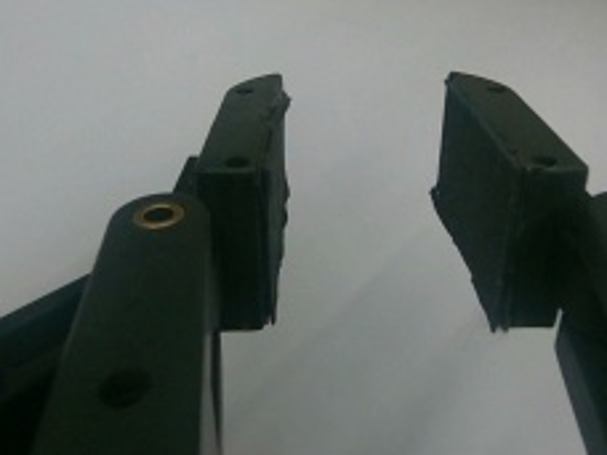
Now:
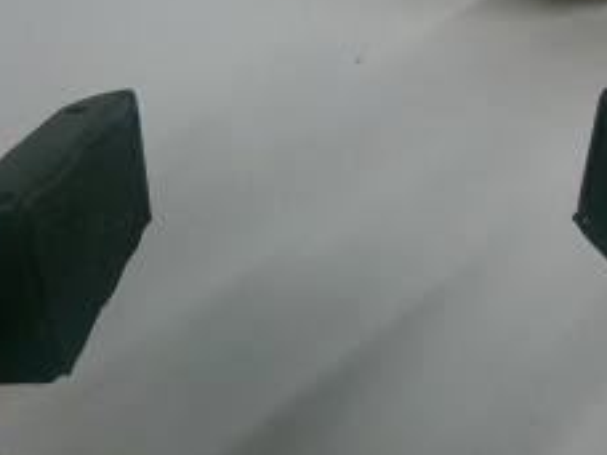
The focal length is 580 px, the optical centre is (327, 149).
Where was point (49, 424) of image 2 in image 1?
out of view
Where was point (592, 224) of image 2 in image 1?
on the gripper
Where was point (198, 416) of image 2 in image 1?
out of view
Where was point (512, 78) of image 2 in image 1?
[331, 282]
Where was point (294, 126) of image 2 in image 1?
hidden
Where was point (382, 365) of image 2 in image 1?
out of view
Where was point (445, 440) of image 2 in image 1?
out of view
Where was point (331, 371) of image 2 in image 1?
out of view
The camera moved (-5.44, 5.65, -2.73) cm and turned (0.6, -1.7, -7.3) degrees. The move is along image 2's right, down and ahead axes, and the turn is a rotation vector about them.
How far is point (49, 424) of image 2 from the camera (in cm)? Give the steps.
Same point in image 1: out of view, so can't triangulate
Depth ≈ 10.7 cm
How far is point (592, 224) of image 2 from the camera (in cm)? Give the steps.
Same point in image 1: it moves with the camera, so can't triangulate
Depth ≈ 9.9 cm
